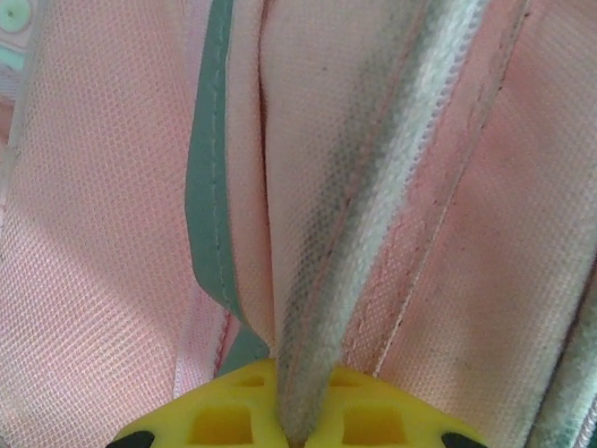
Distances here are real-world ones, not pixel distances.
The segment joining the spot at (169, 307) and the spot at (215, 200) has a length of 4.0cm.
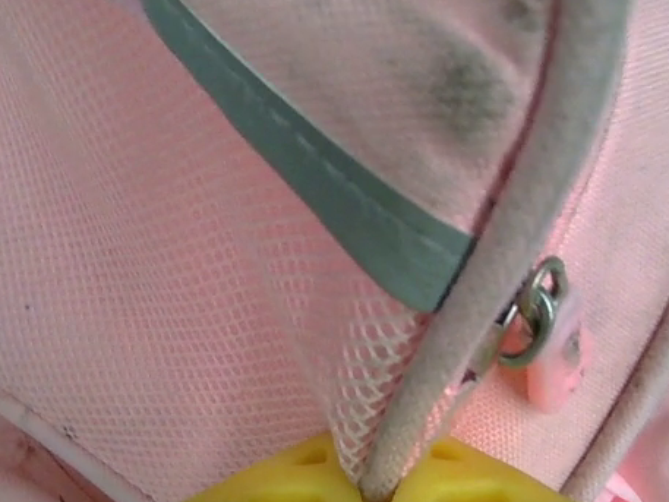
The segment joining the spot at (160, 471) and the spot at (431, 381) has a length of 5.6cm.
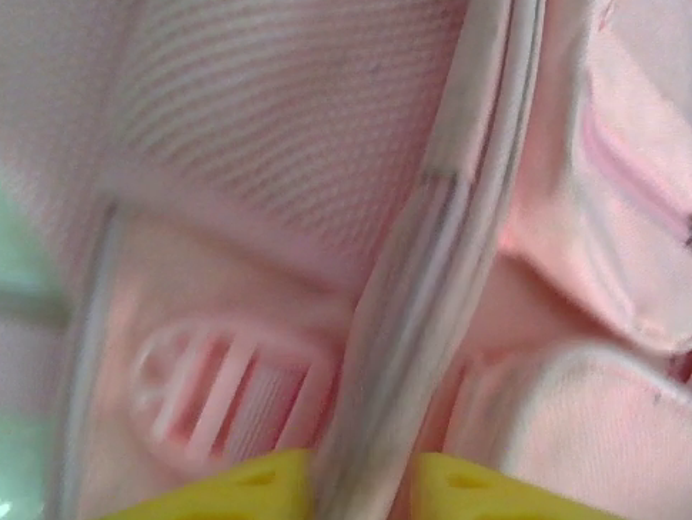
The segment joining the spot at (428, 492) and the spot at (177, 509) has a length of 3.3cm.
